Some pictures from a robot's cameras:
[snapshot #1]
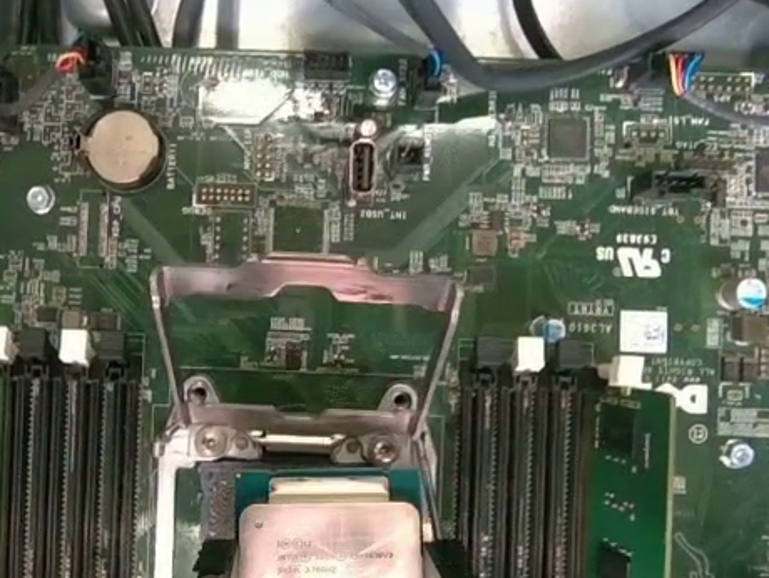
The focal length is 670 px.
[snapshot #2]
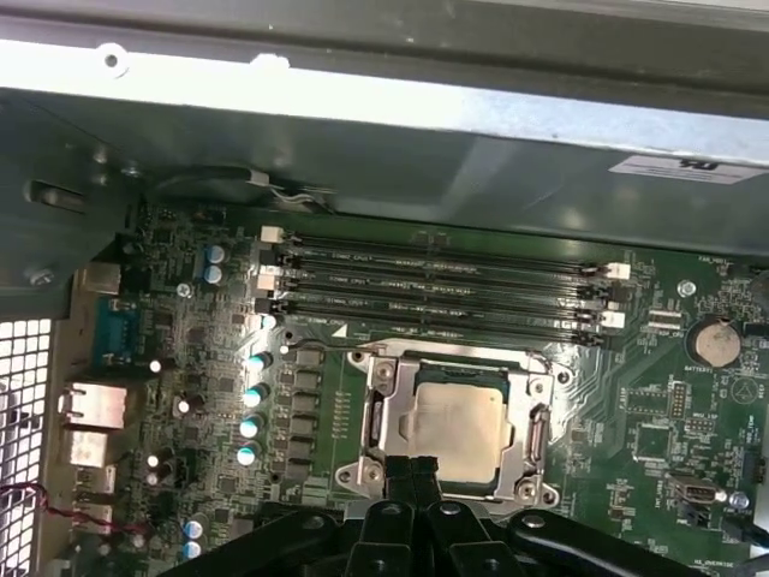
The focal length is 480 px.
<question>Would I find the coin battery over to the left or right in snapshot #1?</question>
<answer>Left</answer>
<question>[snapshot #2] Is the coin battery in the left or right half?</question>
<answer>Right</answer>
